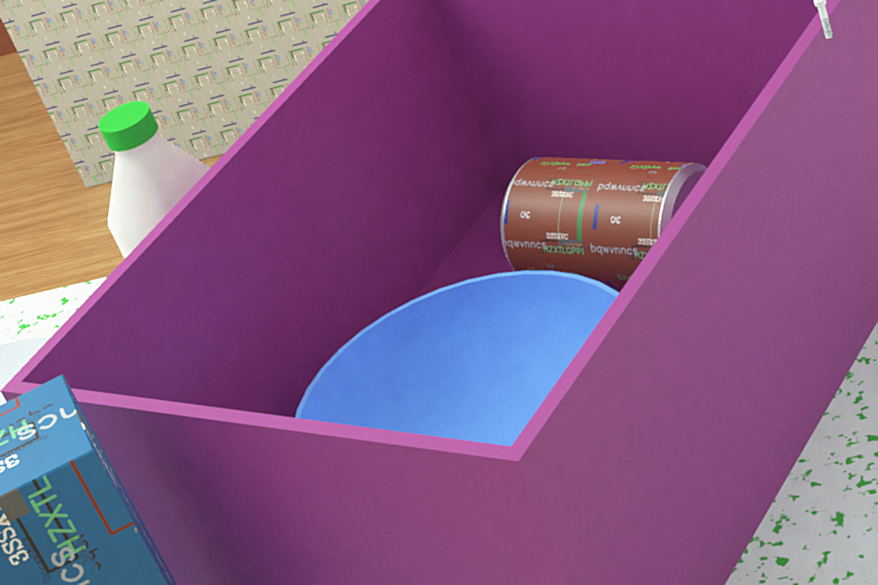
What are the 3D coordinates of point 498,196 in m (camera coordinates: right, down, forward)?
(0.038, -0.060, 1.363)

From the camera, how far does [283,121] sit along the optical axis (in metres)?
1.191

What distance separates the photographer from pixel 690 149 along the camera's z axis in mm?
1266

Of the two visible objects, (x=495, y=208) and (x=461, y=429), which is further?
(x=495, y=208)

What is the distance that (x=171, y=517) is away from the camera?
3.410ft

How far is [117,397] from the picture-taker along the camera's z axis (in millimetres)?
1006

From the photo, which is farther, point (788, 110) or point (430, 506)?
point (788, 110)

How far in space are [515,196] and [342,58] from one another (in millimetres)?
126

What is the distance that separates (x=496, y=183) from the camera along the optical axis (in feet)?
4.476

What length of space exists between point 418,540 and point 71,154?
2.576m

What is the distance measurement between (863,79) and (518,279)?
21.2cm

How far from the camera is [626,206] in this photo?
46.48 inches

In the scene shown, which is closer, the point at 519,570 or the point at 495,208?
the point at 519,570

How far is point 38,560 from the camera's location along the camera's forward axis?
3.078 feet

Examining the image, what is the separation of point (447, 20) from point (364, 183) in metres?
0.119

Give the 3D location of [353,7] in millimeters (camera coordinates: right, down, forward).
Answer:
(-128, -425, 3234)

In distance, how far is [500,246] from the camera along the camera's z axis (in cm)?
131.7
